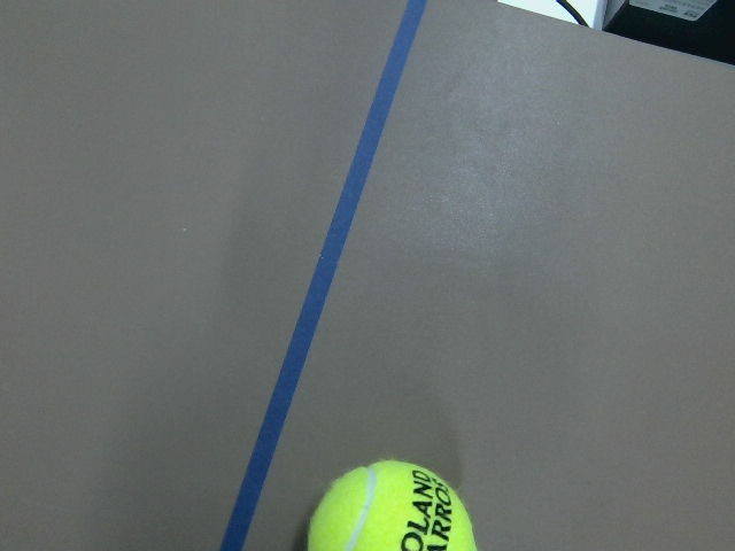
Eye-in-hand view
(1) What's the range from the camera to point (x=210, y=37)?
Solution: approx. 295mm
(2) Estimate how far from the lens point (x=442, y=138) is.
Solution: approx. 289mm
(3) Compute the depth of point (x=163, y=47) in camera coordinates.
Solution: approx. 293mm
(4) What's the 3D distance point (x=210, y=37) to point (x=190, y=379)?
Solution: approx. 187mm
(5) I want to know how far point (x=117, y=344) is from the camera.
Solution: approx. 270mm
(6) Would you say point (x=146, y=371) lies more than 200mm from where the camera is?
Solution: yep
